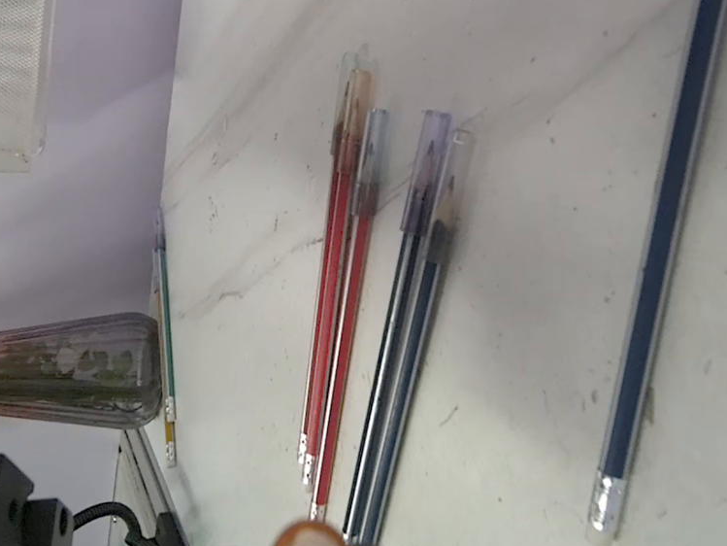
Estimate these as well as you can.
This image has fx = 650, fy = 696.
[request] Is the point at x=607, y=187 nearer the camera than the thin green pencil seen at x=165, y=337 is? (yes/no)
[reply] Yes.
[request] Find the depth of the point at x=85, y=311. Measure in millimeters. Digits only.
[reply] 689
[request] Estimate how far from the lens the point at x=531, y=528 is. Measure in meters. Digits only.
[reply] 0.224
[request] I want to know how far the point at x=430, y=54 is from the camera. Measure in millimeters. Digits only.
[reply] 271
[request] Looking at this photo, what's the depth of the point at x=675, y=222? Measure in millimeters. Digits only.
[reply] 179
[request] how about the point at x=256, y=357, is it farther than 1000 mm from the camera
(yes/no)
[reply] No.
